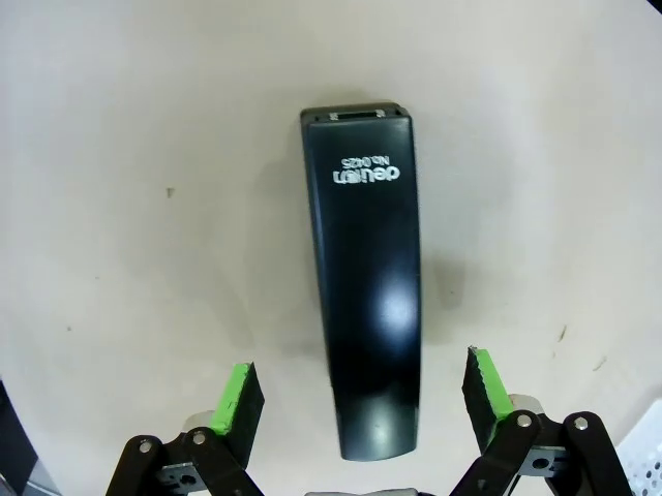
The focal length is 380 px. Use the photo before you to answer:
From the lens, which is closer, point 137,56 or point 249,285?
point 137,56

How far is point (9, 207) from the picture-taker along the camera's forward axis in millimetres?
113

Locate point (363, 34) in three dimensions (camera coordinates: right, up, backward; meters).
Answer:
(0.015, 0.080, -0.119)

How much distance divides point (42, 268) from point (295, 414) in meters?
0.132

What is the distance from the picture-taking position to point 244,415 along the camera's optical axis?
11.7cm

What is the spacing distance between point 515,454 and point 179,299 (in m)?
0.128

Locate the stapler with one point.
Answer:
(367,280)

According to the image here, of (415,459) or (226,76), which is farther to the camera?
(415,459)

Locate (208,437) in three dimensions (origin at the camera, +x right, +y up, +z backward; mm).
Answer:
(-33, -52, -96)

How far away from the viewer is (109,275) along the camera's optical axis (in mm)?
131

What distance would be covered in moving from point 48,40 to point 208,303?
123 millimetres

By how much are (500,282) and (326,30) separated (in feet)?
0.441

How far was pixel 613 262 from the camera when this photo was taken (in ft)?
0.595

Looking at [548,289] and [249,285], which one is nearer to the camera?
[249,285]

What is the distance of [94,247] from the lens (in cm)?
12.7

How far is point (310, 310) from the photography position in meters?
0.152

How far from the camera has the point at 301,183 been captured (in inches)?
5.26

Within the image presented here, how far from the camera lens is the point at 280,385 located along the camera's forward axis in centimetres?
16.3
